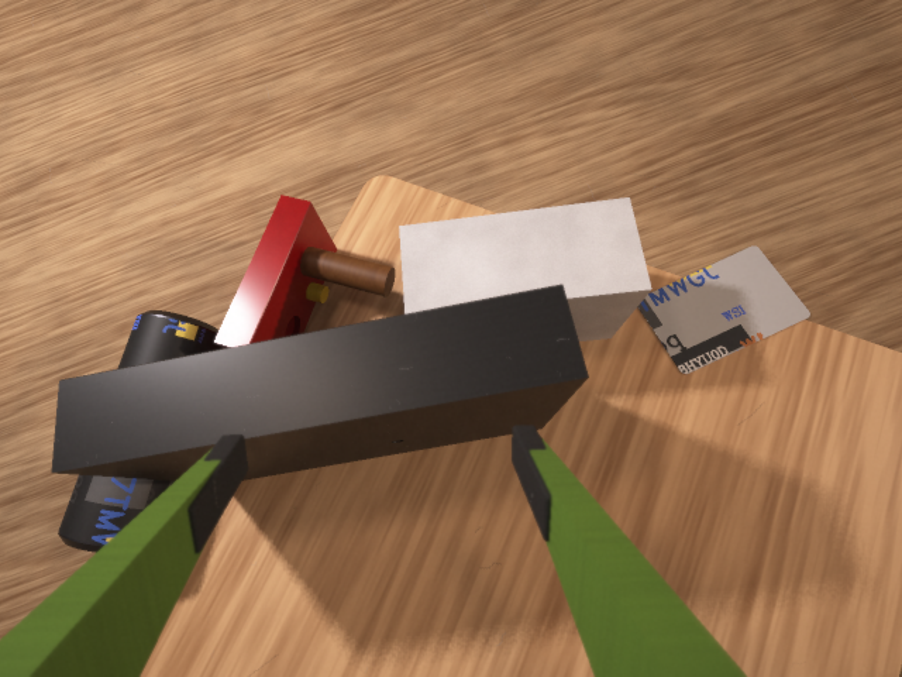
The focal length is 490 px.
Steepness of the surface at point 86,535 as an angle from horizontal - 8 deg
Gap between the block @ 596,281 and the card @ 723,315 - 0.8 in
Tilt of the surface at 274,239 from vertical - 90 deg
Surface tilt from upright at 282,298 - 0 deg
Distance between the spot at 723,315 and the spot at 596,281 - 4.7 in
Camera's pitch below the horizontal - 72 deg
